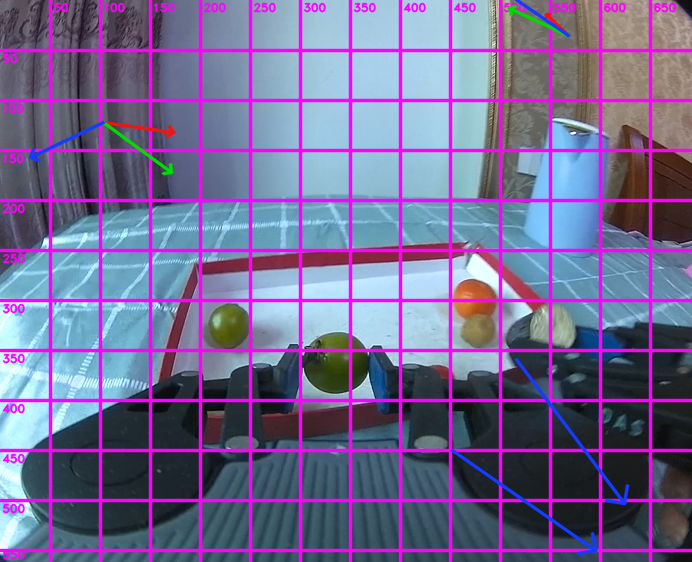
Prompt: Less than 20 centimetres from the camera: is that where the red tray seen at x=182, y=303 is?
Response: nope

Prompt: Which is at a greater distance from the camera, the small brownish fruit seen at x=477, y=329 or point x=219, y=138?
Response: point x=219, y=138

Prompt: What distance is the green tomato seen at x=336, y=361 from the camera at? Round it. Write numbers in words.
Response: fifteen centimetres

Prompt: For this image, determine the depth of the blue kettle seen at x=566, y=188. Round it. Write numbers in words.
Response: forty-three centimetres

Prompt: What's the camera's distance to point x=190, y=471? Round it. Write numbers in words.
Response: five centimetres

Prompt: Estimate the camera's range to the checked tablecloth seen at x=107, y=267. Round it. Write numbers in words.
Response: thirty-five centimetres

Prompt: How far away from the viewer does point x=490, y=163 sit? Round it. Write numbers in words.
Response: ninety-two centimetres

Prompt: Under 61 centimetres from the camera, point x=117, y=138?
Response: nope

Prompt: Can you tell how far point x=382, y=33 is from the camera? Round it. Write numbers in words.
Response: eighty-six centimetres

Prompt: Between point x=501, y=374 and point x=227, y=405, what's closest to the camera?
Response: point x=227, y=405

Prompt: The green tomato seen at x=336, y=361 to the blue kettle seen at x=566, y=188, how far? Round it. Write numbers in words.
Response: fifty-one centimetres

